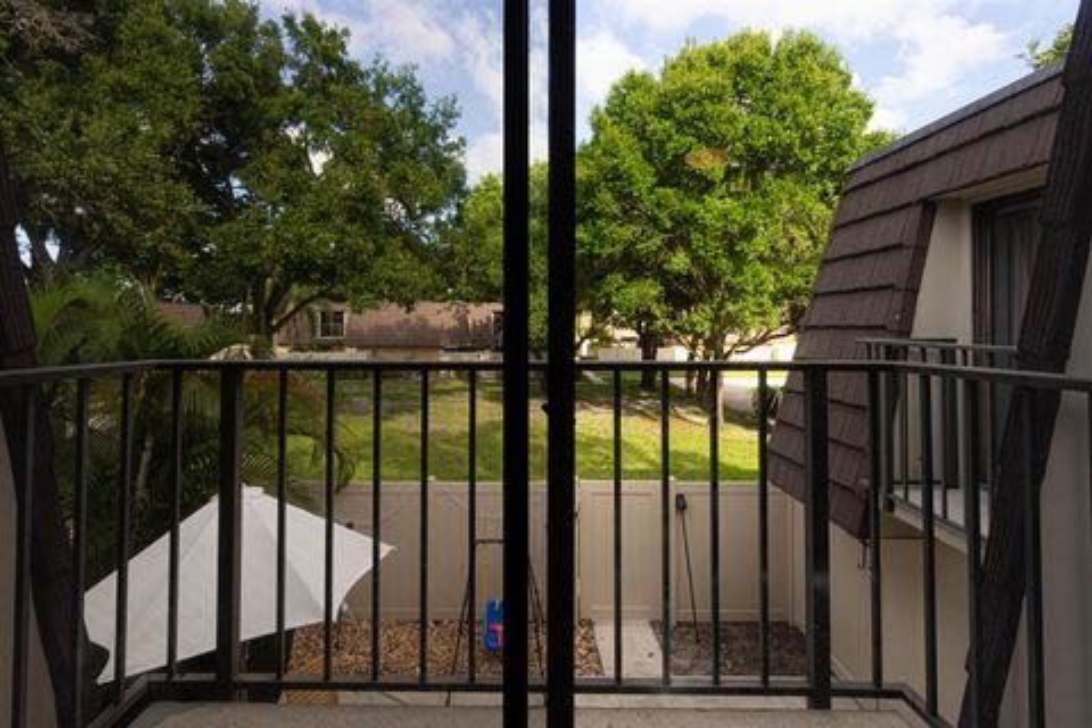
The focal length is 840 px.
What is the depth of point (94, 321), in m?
2.892
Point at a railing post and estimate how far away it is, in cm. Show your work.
Pixel: (817, 538)
Opposite edges: (813, 369), (817, 706)
Size in pixels = √((817 − 813)² + (706 − 369)²) = 337 px
Real size ≈ 110.8 cm
Depth = focal length × real size / size in pixels = 840 × 110.8 / 337 = 276.2 cm
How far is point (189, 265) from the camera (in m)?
3.044
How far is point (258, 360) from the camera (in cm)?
268.1
